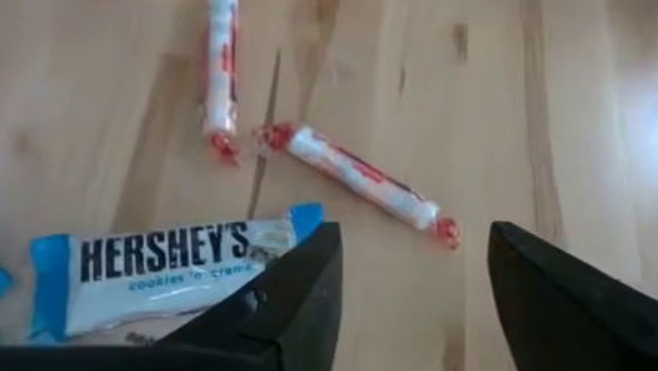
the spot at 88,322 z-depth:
15.4 centimeters.
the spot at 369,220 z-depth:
19.0 centimeters.
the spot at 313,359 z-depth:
7.6 centimeters.
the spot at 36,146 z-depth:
17.6 centimeters.
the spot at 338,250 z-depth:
9.1 centimeters.
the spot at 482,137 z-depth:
21.2 centimeters.
